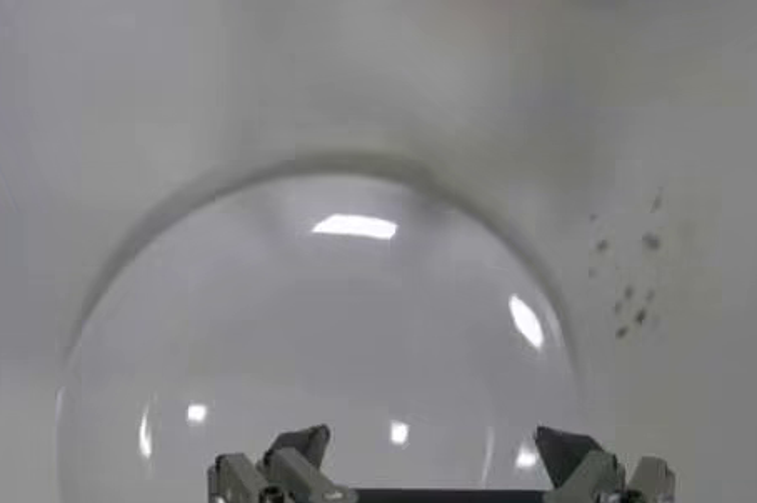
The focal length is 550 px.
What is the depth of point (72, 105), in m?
0.32
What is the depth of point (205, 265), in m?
0.32
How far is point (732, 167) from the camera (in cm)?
42.0
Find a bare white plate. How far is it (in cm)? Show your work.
Pixel: (317, 352)
Edge pixels: (60, 464), (538, 280)
Apparent span = sqrt((538 - 60)^2 + (464 - 280)^2) = 512 px
Physical span ≈ 30.6 cm
Distance from the camera = focal length * physical span / apparent span = 550 * 30.6 / 512 = 32.9 cm
